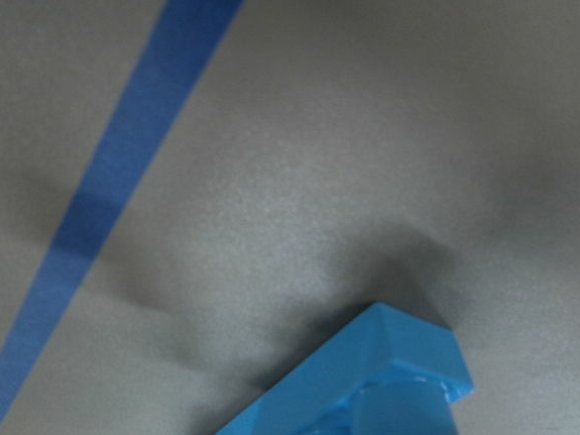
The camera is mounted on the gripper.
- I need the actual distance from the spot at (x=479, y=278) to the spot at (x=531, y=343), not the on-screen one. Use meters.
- They're about 0.044 m apart.
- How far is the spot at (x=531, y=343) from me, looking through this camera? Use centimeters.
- Around 14.9 cm.
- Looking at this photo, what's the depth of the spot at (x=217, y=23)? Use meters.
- Around 0.076 m.
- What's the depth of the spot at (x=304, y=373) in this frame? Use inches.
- I'd estimate 5.6 in.
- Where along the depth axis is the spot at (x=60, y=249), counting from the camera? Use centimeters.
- The depth is 10.7 cm.
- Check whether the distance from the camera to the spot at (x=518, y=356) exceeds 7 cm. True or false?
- True
